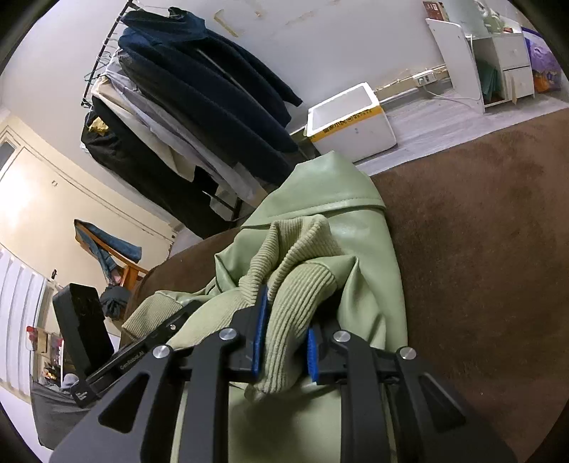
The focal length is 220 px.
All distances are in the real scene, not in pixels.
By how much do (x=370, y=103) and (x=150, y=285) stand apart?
881 mm

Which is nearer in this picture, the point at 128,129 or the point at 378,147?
the point at 128,129

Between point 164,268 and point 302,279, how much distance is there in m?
0.412

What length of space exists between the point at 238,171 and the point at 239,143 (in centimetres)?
12.3

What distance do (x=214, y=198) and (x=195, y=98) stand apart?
0.411 m

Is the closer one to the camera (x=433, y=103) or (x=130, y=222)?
(x=433, y=103)

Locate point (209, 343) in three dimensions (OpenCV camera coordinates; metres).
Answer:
(-0.028, 0.039, 0.071)

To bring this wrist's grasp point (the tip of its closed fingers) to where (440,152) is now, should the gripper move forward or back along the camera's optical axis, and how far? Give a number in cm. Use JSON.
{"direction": "forward", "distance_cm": 2.5}

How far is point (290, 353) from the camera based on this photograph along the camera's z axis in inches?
3.11

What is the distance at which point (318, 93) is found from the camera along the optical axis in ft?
2.787

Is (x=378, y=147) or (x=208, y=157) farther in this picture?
(x=378, y=147)

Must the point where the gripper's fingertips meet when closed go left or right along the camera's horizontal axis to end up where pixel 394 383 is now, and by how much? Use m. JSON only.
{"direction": "right", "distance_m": 0.039}

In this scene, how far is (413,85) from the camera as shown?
2.289 ft

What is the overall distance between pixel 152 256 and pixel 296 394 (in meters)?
1.916

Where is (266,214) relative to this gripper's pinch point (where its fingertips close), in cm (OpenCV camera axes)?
(-1.6, -5.6, 6.4)

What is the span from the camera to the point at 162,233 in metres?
1.759

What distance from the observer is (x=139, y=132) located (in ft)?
1.745

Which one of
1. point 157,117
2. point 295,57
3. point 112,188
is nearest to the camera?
point 157,117

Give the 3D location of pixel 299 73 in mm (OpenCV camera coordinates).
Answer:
(72, -718, 770)

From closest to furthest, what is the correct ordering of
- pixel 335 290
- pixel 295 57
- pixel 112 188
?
pixel 335 290
pixel 295 57
pixel 112 188

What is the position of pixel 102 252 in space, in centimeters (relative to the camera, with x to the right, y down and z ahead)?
(-107.7, 9.4, 97.3)

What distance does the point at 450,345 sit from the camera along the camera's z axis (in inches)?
3.72

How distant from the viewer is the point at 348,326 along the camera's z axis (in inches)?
3.60

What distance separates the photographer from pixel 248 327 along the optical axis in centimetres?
8.4

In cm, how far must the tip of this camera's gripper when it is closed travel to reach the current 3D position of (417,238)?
10.6

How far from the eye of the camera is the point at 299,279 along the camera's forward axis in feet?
0.312

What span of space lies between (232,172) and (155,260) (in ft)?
4.620
